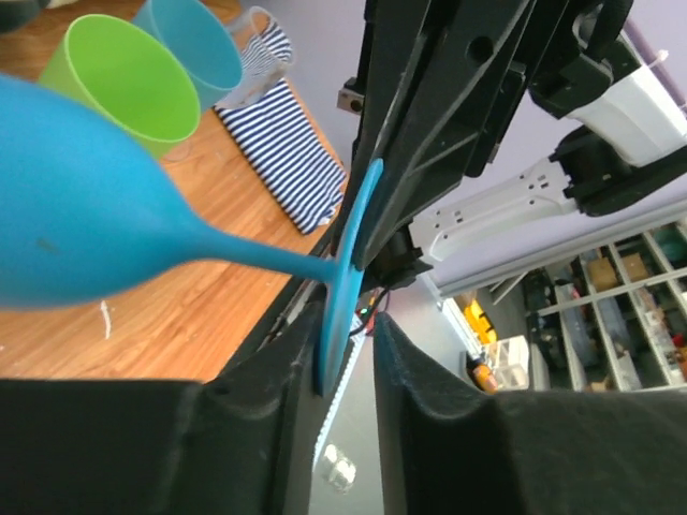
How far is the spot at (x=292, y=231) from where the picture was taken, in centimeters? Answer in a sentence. Measured from the camera, the spot at (x=292, y=231) is 60.3 cm away.
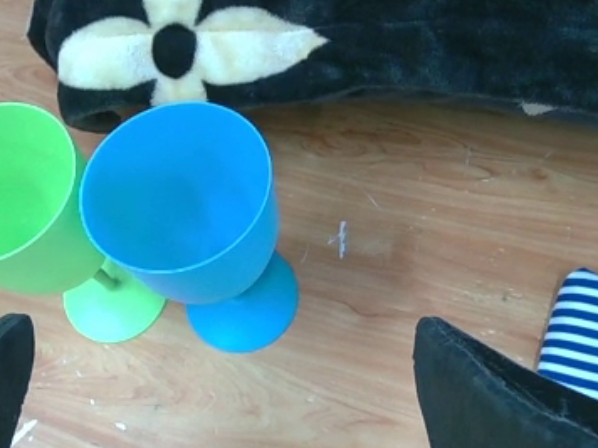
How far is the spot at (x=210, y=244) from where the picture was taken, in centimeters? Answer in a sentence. Measured from the camera, the spot at (x=210, y=244) is 36.9 cm away.
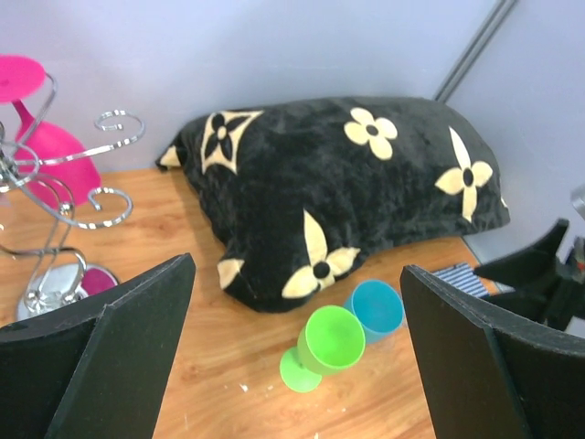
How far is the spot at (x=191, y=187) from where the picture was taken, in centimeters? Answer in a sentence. Measured from the camera, the spot at (x=191, y=187) is 75.4 cm away.
